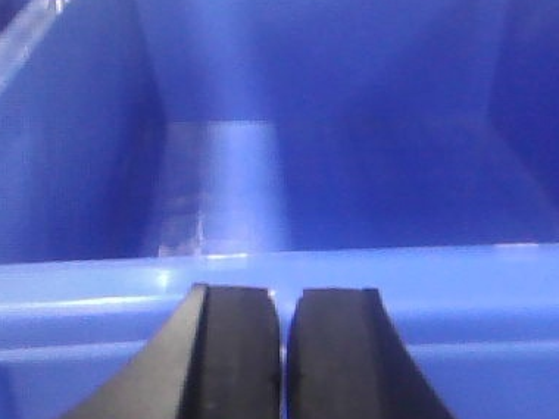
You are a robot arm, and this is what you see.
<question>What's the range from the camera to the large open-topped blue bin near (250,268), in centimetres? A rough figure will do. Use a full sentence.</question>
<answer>The large open-topped blue bin near (250,268) is at a depth of 19 centimeters.</answer>
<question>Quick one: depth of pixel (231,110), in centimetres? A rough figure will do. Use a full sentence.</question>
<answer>From the look of it, pixel (231,110) is 63 centimeters from the camera.</answer>
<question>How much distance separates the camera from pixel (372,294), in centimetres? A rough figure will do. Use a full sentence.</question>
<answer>Pixel (372,294) has a depth from the camera of 12 centimeters.</answer>
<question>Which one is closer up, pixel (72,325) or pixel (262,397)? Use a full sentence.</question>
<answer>Pixel (72,325) and pixel (262,397) differ in depth, and the closer of them is pixel (262,397).</answer>
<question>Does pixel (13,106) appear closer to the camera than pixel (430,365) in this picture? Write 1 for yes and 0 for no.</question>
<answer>0</answer>
